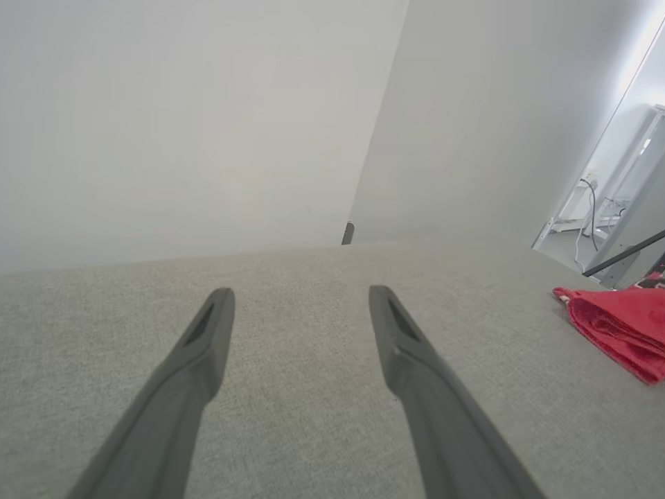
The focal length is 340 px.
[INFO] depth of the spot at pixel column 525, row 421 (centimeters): 23.3
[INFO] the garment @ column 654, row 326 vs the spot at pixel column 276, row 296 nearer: spot at pixel column 276, row 296
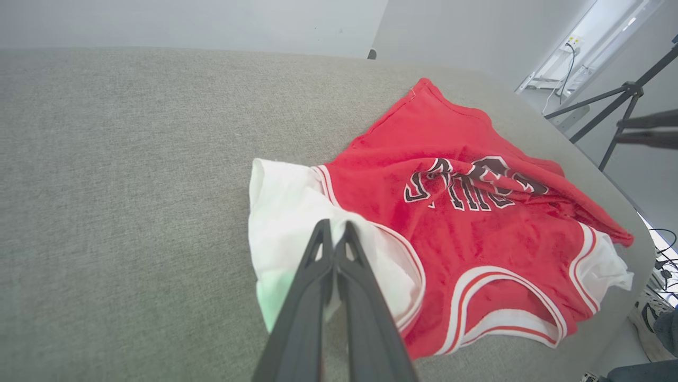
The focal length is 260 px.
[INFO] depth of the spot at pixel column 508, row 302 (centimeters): 20.5
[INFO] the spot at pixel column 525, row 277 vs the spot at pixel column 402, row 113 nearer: spot at pixel column 525, row 277
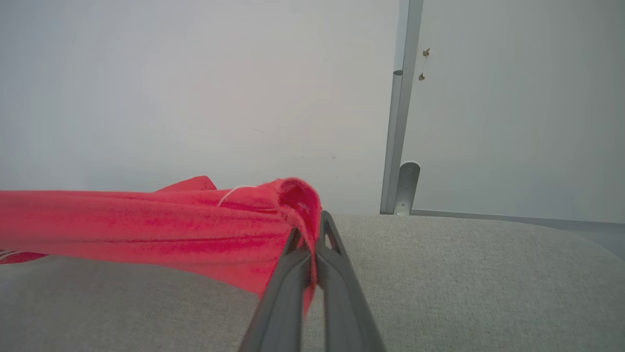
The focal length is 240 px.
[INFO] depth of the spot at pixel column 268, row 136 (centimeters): 49.2
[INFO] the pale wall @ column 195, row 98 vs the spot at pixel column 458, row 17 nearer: spot at pixel column 458, row 17
